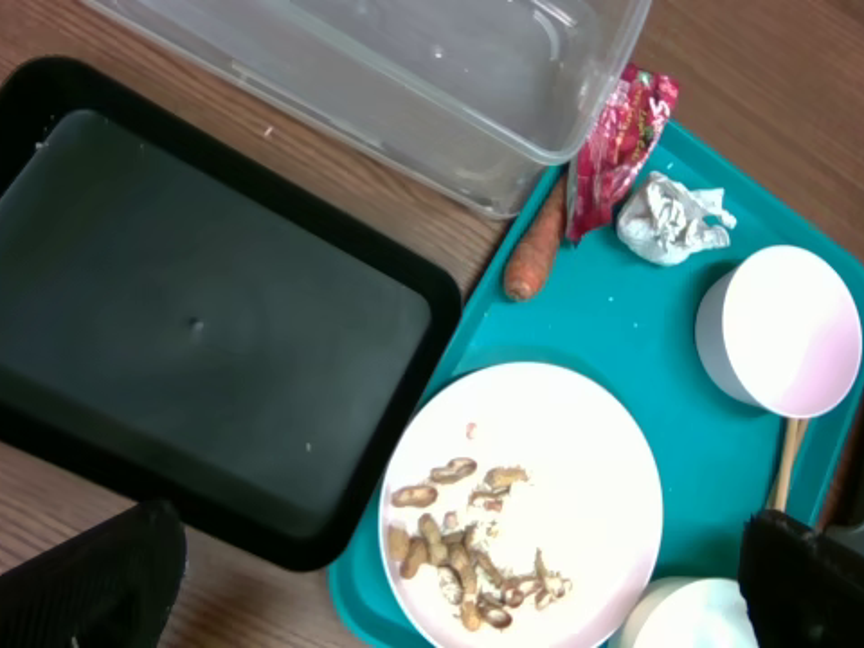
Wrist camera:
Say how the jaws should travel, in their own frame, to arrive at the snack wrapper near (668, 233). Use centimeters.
13.6 cm to the right, 4.3 cm down, 30.5 cm forward.
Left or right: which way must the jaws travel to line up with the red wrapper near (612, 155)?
Right.
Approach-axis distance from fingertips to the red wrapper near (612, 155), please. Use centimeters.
34.7 cm.
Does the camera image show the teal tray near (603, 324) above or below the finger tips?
Above.
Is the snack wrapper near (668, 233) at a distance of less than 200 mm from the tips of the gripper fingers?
No.
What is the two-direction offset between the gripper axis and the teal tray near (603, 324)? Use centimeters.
9.9 cm to the right, 11.0 cm down.
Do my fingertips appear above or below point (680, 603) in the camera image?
Above.
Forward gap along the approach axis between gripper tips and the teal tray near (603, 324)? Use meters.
0.301 m.
